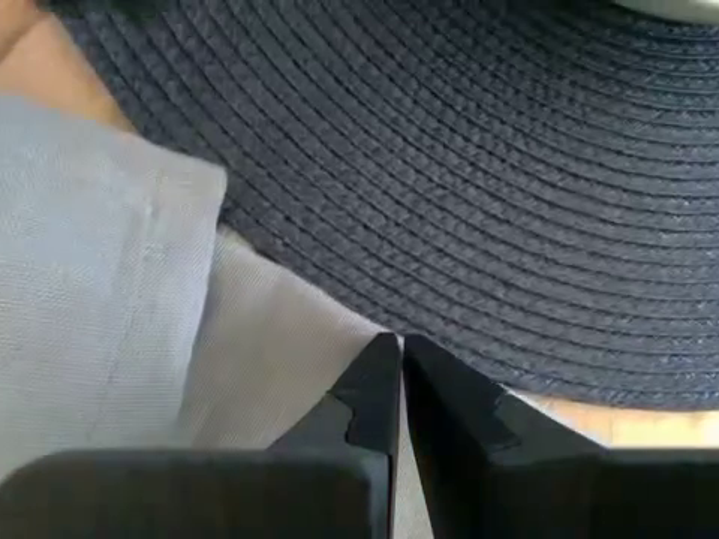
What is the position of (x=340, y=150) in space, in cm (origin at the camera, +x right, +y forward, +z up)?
(-0.5, 12.0, 2.9)

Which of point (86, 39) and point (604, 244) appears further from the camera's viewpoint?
point (604, 244)

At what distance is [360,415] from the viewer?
0.067 meters

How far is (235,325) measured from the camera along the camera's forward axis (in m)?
0.113

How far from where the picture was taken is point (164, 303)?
109mm

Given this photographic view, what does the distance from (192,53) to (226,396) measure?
0.266 ft

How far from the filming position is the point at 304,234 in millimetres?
118

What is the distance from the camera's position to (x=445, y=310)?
0.404ft

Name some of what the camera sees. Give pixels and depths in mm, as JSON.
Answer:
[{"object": "dark mat", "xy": [510, 180], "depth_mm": 129}, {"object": "grey napkin", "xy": [44, 285], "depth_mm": 102}]

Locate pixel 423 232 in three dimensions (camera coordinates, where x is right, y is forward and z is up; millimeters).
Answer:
(16, 124, 9)

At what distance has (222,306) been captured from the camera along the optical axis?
11.3 cm

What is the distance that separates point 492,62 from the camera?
0.131 metres

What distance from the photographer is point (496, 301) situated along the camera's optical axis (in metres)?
0.127

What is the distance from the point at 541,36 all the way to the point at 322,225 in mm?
82

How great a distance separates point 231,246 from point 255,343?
24mm

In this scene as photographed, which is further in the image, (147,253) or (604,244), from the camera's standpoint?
(604,244)

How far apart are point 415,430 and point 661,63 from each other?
130mm

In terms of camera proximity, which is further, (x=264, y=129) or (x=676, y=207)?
(x=676, y=207)
